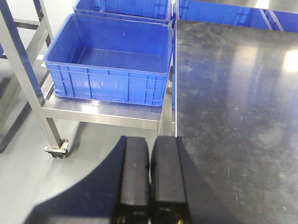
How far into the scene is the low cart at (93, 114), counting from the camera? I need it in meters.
0.816 m
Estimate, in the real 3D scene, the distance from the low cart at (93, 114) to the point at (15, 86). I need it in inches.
21.9 in
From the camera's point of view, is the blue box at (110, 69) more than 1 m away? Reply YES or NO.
NO
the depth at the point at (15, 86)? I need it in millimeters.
1126 mm
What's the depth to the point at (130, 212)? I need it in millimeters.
78 mm
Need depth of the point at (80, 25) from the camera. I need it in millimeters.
995 mm
